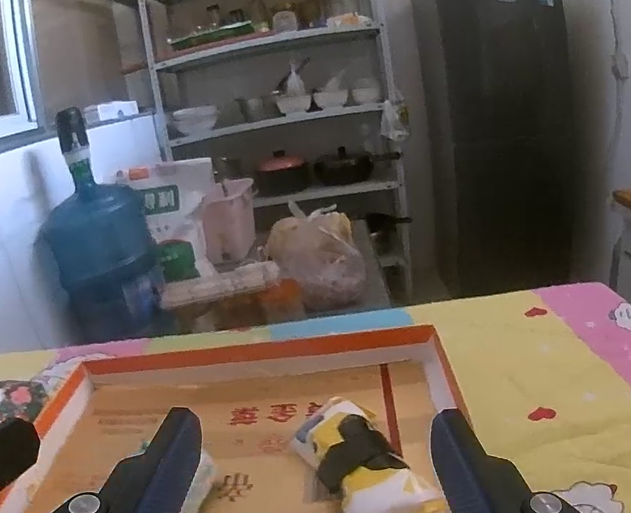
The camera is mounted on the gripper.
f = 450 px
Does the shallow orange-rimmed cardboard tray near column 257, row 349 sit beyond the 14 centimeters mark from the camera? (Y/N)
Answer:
Y
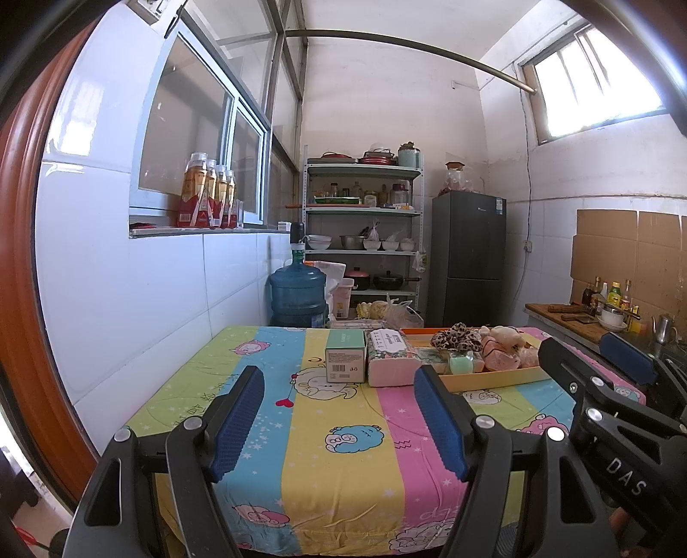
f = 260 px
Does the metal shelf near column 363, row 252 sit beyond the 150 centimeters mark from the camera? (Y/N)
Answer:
Y
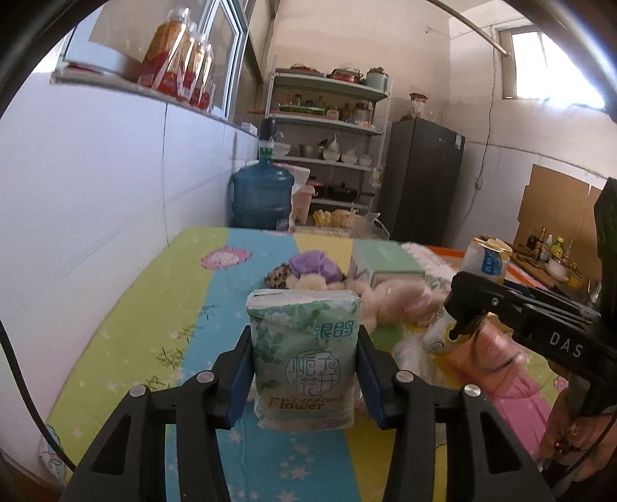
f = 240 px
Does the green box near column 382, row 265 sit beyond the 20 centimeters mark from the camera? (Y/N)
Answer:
Y
